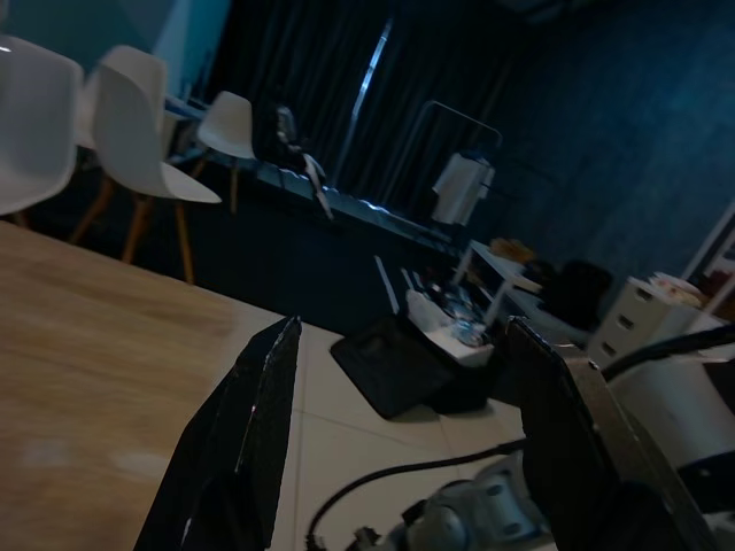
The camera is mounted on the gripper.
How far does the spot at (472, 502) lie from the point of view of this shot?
Looks like 28.7cm.
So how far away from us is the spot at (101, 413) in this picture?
The camera is 36.6cm from the spot at (101, 413).
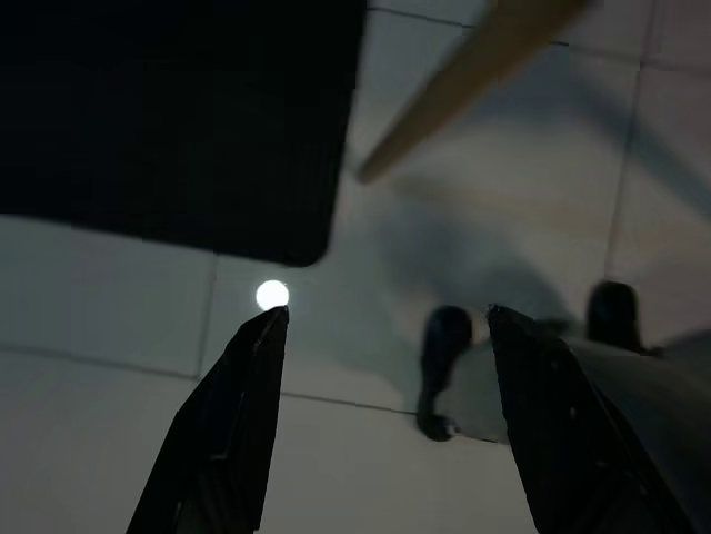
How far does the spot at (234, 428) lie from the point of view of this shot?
Looks like 7.2cm.
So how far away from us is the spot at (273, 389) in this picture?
The camera is 9.7cm from the spot at (273, 389).
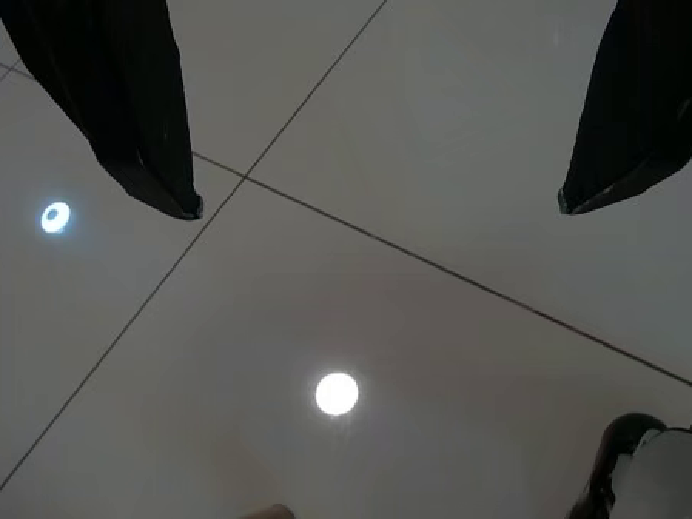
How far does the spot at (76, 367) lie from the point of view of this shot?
Looks like 71.6cm.
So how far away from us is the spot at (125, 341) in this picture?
The camera is 71.5cm from the spot at (125, 341).
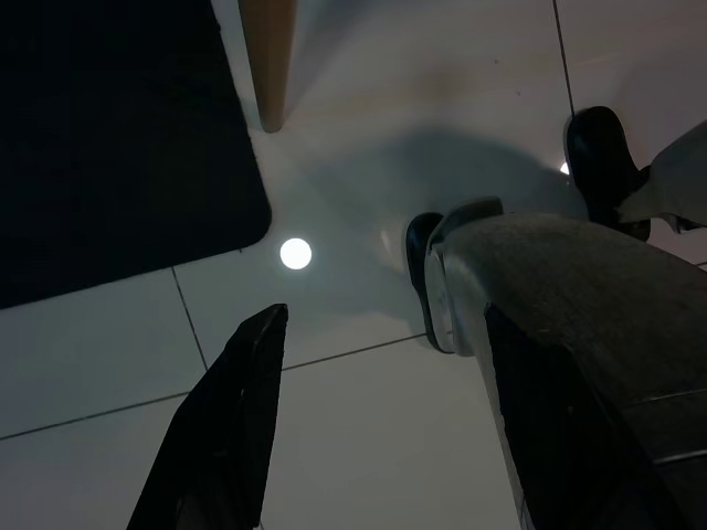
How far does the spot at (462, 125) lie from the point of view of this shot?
Looks like 54.6cm.
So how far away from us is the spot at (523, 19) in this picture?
The camera is 52.9cm from the spot at (523, 19).
